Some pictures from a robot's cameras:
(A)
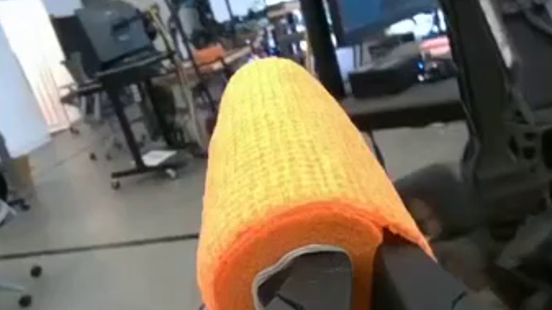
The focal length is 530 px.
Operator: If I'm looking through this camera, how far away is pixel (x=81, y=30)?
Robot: Maybe 4.19 m.
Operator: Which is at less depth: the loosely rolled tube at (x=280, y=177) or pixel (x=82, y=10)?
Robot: Going with the loosely rolled tube at (x=280, y=177).
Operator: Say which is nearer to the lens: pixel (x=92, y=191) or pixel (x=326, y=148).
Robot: That would be pixel (x=326, y=148).
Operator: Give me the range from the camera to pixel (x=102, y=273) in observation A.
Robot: 3.15 m.
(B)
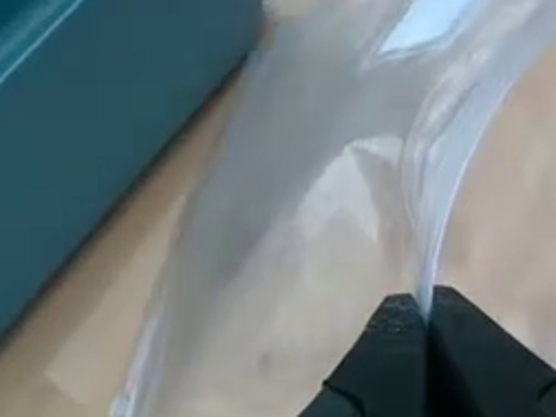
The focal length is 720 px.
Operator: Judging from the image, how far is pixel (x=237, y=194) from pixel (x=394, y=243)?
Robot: Best guess: 0.07 m.
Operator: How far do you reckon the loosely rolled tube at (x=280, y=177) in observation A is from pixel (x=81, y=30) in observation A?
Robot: Roughly 4.46 m in a straight line.
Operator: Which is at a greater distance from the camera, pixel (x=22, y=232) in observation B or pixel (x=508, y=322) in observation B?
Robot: I think pixel (x=22, y=232) in observation B.
